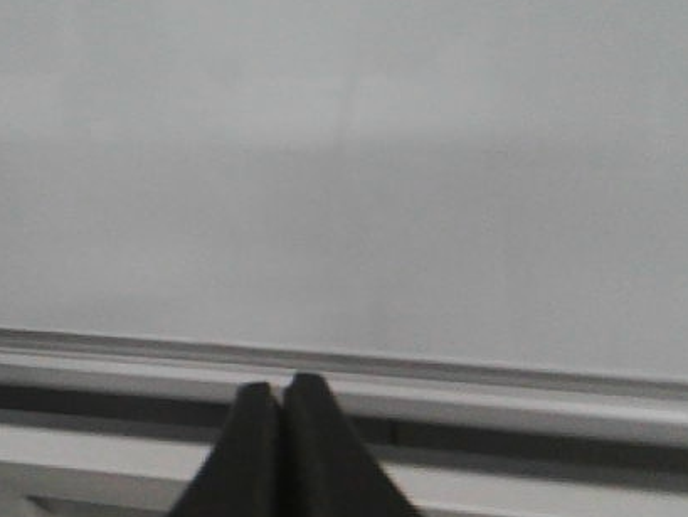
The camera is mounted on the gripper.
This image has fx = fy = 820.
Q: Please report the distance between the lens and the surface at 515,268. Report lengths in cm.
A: I'd say 21.3 centimeters.
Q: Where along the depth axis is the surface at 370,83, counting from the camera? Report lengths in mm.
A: The surface at 370,83 sits about 192 millimeters away.
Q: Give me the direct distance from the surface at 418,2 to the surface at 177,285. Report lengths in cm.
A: ~10.4 centimeters
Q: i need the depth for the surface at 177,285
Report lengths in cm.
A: The surface at 177,285 sits about 23.2 centimeters away.
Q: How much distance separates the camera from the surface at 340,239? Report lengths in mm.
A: Maybe 214 millimeters.
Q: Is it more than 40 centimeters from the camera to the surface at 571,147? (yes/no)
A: No.
